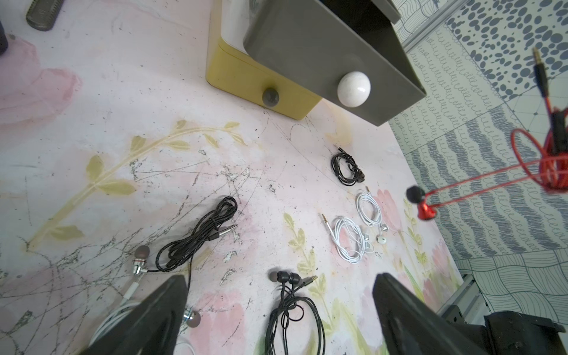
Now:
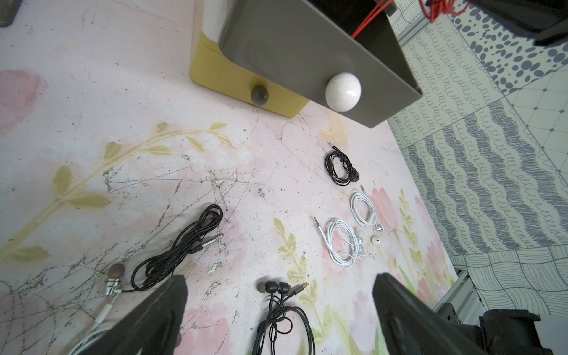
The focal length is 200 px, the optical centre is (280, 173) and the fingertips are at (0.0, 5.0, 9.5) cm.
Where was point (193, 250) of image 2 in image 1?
[211, 238]
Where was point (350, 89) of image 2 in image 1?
[360, 86]
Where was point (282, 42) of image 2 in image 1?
[300, 42]
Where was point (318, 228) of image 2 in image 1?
[326, 224]
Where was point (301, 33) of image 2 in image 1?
[318, 34]
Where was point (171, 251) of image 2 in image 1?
[191, 237]
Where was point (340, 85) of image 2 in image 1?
[352, 82]
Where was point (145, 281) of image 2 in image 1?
[168, 263]
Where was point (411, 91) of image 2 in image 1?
[416, 90]
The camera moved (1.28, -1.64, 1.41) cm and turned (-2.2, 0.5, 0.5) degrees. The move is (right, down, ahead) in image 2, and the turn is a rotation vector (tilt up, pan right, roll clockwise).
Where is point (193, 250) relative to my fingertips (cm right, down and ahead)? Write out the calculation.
Same point in image 1: (211, 238)
Lens distortion: small
Without the rotation = (211, 238) rotated by (2.2, -0.5, -0.5) degrees = (210, 230)
Parallax in y = 230 - 250 = -20 px
Pixels from centre = 230 - 173 = 57 px
Depth = (focal length * move down - pixels from centre * move ahead) / parallax = (200 * (-1.64) - 57 * 1.41) / (-20) = (-328 - 80.37) / (-20) = -408.37 / (-20) = 20.4 cm
Right of the camera ≈ -8.9 cm
Down from the camera ≈ 7.4 cm
Offset = (right, down, depth) - fingertips = (-8.9, 7.4, 20.4) - (0.0, 5.0, 9.5) = (-8.9, 2.4, 10.9) cm
If I closed now, would that point be between the fingertips? no
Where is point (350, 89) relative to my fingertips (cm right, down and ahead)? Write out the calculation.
Same point in image 1: (360, 86)
Lens distortion: small, but non-square pixels can throw off triangulation
Depth ≈ 15.9 cm
Right of the camera ≈ 5.6 cm
Down from the camera ≈ -6.3 cm
Offset = (right, down, depth) - fingertips = (5.6, -6.3, 15.9) - (0.0, 5.0, 9.5) = (5.6, -11.3, 6.4) cm
If I closed now, would that point be between the fingertips? no
